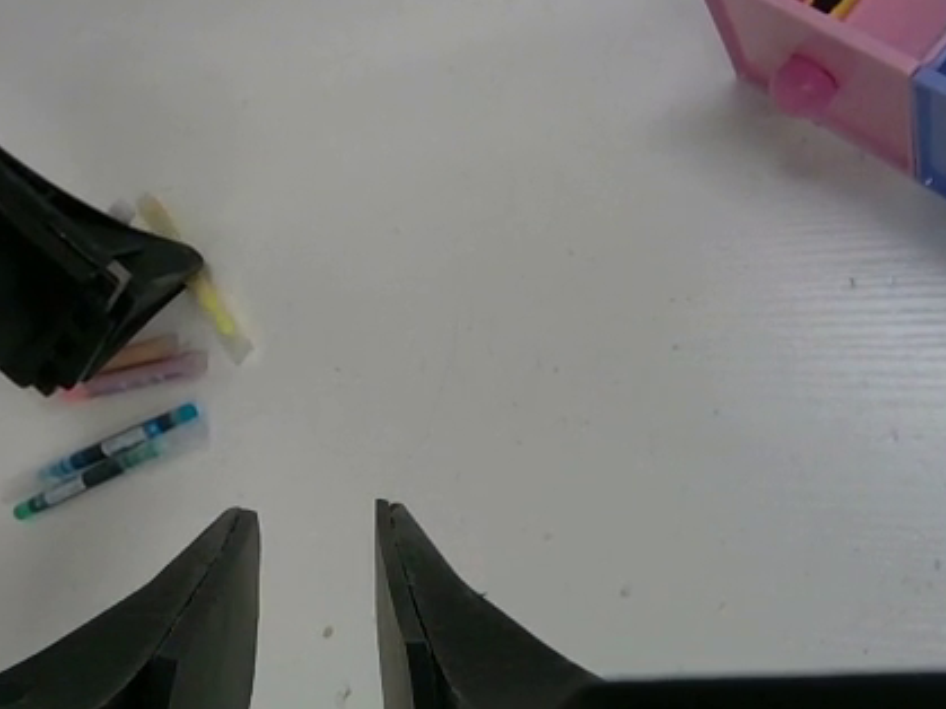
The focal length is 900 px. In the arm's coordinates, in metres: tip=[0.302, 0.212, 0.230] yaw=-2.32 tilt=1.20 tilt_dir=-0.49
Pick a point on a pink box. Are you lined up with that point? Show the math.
Pink box: pixel (843, 73)
Where the gripper would land if lowered vertically: (653, 582)
Gap right in the picture ≈ 0.085 m
Gap up in the picture ≈ 0.139 m
Picture right, in the arm's axes = (cos(yaw), sin(yaw)) = (cos(-2.32), sin(-2.32)) = (-0.681, -0.732)
Picture up, in the arm's axes = (-sin(yaw), cos(yaw)) = (0.732, -0.681)
Move = gap right × picture right + gap up × picture up = 0.085 × (-0.681, -0.732) + 0.139 × (0.732, -0.681) = (0.044, -0.157) m
Target = tip + move = (0.302, 0.212) + (0.044, -0.157) = (0.346, 0.055) m
Distance to move = √(0.044² + (-0.157)²) = 0.163 m
Lined up (within 0.02 m)? 0.163 ≥ 0.02, so no
